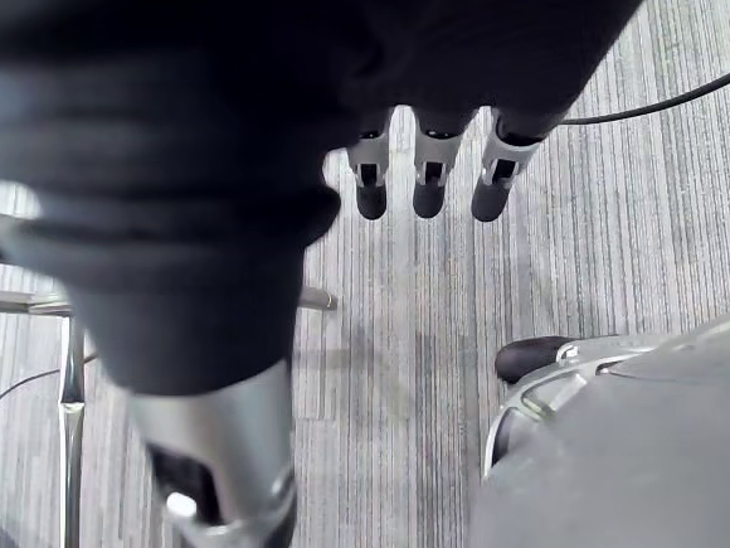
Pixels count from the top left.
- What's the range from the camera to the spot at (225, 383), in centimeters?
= 6.3
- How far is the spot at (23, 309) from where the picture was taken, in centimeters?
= 58.3
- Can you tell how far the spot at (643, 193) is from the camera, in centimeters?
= 50.8
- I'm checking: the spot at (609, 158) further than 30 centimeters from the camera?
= Yep.
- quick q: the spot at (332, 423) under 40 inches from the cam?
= Yep.
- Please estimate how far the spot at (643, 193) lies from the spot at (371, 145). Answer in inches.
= 20.5
